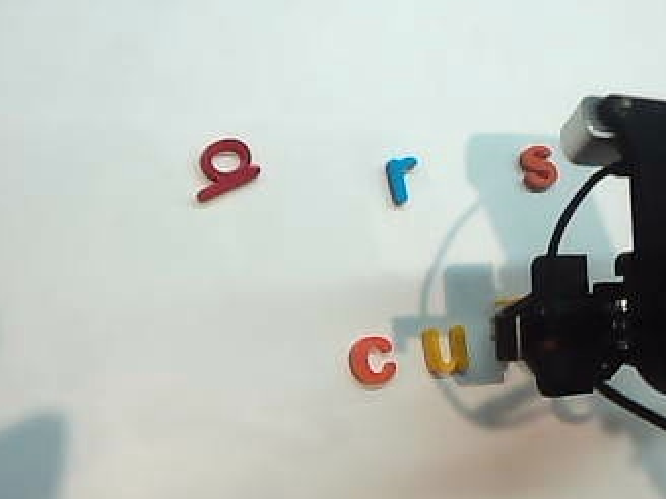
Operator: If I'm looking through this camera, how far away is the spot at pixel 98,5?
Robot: Around 44.8 centimetres.
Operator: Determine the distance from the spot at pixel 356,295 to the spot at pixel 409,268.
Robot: Around 3.2 centimetres.
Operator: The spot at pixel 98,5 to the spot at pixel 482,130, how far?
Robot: Around 20.0 centimetres.
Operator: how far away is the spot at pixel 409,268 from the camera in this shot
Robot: Around 46.9 centimetres.
